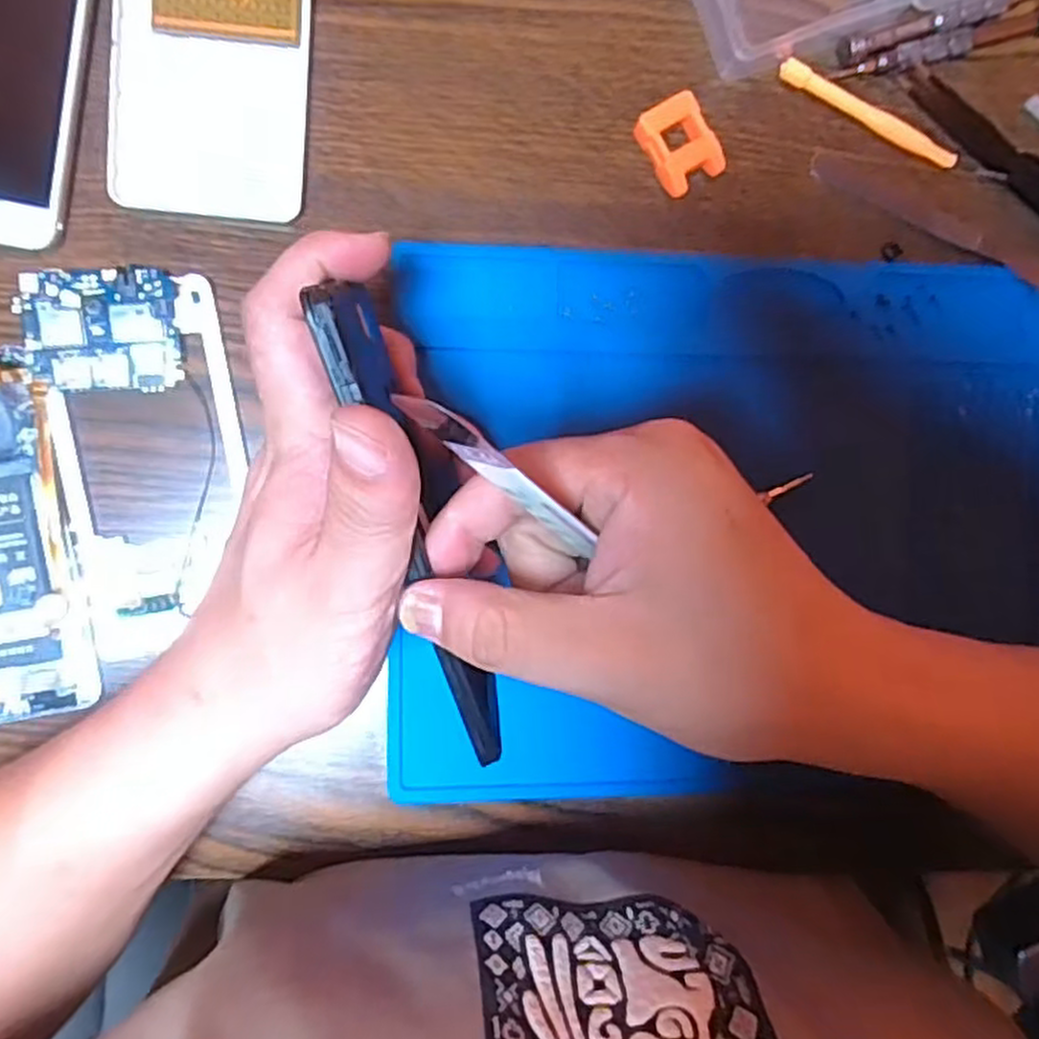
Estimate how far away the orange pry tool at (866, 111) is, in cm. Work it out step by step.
Edge pixels: (779, 64), (956, 166)
Actual size across the view ≈ 8.6 cm
Size in the image = sqrt((956 - 779)^2 + (166 - 64)^2) = 204 px
Focal length ≈ 760 px
Distance from the camera = focal length * actual size / size in the image = 760 * 8.6 / 204 = 32.0 cm
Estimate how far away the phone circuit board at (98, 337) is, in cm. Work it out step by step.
Edge pixels: (21, 328), (181, 329)
Actual size across the view ≈ 6.1 cm
Size in the image = sqrt((181 - 21)^2 + (329 - 328)^2) = 160 px
Distance from the camera = focal length * actual size / size in the image = 760 * 6.1 / 160 = 29.0 cm
